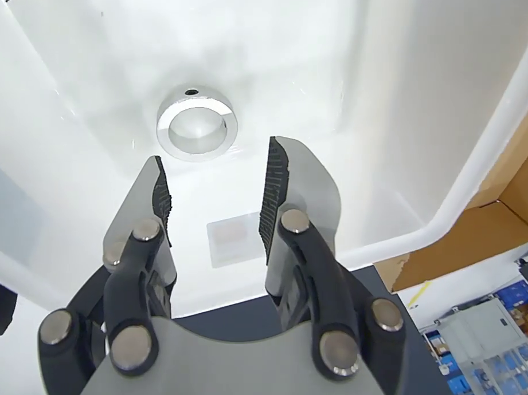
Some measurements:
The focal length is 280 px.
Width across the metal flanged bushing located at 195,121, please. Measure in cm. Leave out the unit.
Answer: 4.9
